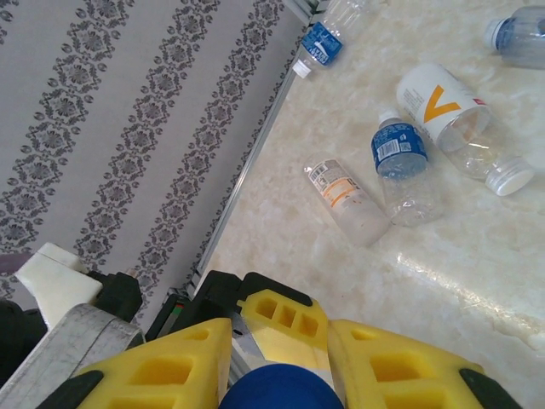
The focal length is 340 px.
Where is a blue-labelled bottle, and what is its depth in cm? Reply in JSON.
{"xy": [411, 198], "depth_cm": 44.2}
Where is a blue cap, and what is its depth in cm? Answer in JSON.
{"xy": [250, 391], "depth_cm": 7.4}
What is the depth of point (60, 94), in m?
0.553
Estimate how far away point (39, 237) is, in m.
0.606
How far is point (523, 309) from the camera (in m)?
0.329
